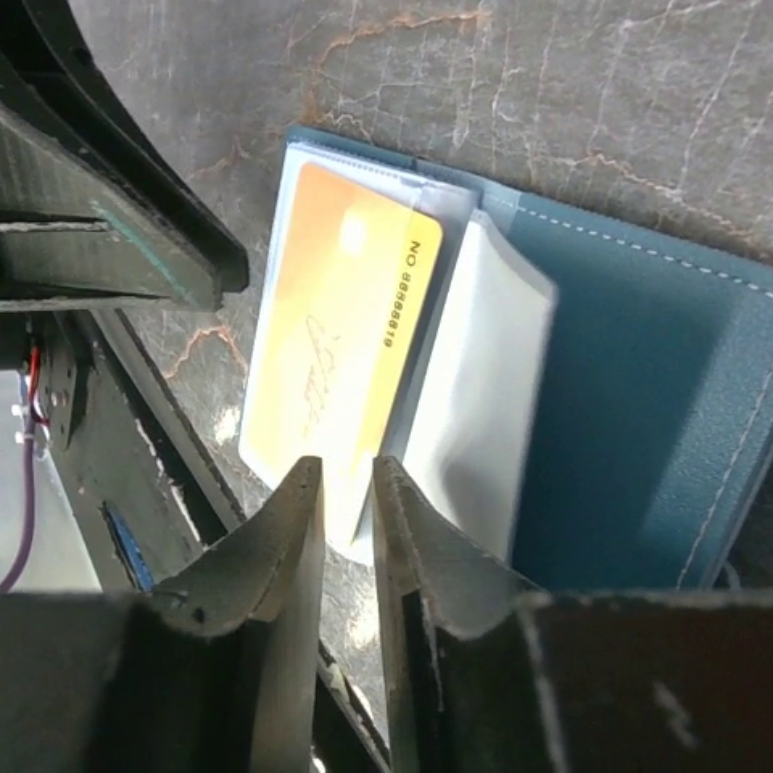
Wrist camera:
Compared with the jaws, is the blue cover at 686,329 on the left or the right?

right

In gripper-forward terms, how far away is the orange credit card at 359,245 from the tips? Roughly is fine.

2 in

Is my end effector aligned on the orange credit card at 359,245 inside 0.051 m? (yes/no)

yes

